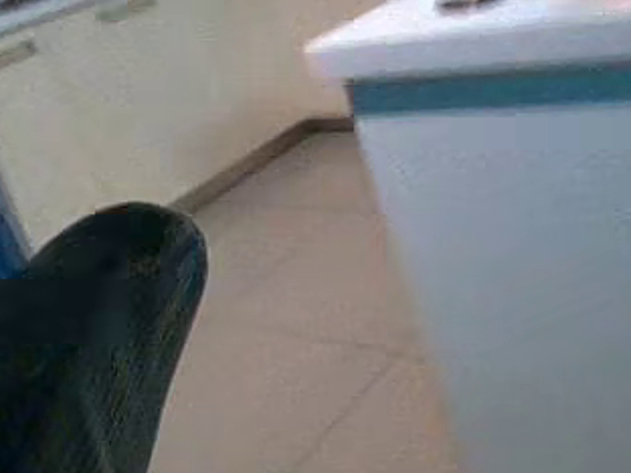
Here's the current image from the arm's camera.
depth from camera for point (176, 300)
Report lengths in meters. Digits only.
0.099
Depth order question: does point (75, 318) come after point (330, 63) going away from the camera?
No
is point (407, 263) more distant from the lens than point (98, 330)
Yes
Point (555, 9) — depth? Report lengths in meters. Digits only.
0.596
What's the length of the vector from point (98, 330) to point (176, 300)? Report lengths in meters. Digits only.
0.025
